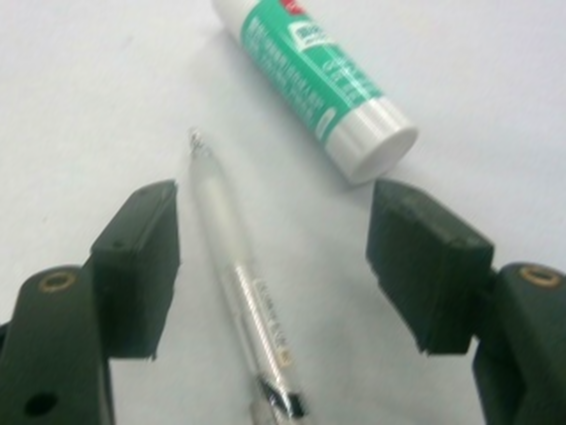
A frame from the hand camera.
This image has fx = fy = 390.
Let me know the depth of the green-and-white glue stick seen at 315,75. 12.3 cm.
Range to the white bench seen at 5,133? 13.8 cm.
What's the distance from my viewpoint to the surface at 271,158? 13.7 cm.
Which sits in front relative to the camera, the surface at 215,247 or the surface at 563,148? The surface at 215,247.
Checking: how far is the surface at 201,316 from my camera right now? 11.3 cm.
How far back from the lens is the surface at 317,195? 13.2 cm.
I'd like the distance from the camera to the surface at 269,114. 14.6 cm.
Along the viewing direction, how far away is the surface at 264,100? 14.9 cm.
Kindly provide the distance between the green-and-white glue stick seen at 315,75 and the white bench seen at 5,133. 11.9 cm.
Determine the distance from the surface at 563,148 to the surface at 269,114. 10.4 cm.
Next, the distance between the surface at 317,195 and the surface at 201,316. 5.5 cm.
